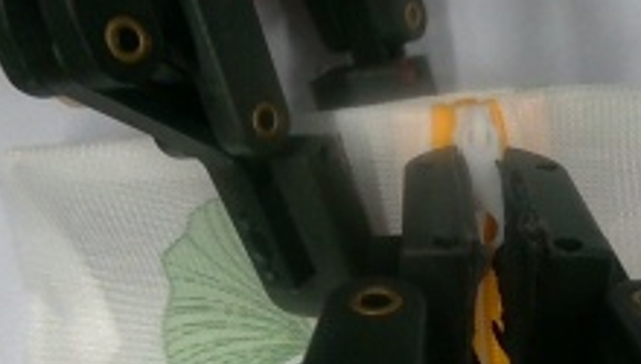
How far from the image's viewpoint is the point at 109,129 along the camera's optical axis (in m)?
0.152

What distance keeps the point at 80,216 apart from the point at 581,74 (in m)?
0.119

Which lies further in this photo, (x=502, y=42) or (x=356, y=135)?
(x=502, y=42)

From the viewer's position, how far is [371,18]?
0.121m

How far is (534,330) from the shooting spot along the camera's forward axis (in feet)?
0.235

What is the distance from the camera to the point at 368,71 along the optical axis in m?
0.120

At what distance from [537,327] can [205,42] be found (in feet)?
0.192

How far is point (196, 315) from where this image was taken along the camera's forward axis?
0.122m

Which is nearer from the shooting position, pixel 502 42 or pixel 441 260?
pixel 441 260

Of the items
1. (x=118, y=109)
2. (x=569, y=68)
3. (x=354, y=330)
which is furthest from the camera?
(x=569, y=68)

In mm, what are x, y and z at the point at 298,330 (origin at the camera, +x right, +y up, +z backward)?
(-3, -26, -112)

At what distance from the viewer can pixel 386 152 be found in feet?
0.338

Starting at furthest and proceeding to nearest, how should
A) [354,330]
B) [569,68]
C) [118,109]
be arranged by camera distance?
[569,68]
[118,109]
[354,330]

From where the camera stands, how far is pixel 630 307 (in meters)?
0.064

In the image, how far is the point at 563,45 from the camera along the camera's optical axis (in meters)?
0.148

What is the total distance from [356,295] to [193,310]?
0.060m

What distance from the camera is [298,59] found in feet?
0.499

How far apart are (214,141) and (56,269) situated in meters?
0.067

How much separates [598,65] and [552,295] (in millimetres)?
97

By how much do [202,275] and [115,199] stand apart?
0.088 ft

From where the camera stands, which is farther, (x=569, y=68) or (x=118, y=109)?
(x=569, y=68)

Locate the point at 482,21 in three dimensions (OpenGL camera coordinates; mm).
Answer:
(40, 39, -151)

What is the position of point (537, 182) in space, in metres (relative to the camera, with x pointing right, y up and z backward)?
(0.030, 0.000, -0.085)
